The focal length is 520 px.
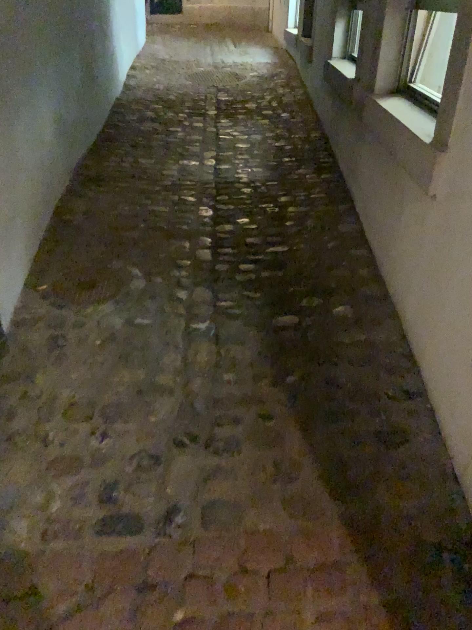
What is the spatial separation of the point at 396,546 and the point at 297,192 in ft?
7.06

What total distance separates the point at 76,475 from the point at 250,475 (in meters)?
0.48

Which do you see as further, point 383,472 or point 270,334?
point 270,334

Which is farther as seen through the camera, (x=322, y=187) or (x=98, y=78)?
(x=98, y=78)

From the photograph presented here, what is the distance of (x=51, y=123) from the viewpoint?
8.66ft

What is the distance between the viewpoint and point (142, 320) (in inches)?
79.4

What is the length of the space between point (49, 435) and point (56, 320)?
568 mm

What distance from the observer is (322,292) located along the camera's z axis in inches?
85.0

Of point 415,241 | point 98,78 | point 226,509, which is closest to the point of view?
point 226,509

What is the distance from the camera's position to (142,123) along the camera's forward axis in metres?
4.12

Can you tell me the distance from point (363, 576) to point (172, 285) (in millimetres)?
1363

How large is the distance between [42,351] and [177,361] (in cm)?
47

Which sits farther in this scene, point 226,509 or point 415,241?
point 415,241

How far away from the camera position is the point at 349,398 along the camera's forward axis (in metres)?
1.67

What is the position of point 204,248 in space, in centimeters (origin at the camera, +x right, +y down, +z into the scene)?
(-15, -28, 249)

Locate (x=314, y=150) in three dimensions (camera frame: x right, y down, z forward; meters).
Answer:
(0.55, -1.09, 3.59)

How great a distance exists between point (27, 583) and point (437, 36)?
2102 mm

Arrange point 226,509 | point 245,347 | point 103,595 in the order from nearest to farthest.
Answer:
point 103,595, point 226,509, point 245,347

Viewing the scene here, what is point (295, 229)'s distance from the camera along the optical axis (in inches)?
104

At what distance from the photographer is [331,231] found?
2619 millimetres

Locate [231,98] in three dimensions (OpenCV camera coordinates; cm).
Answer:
(-4, -194, 483)

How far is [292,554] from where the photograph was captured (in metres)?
1.26

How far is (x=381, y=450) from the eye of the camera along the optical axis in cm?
151
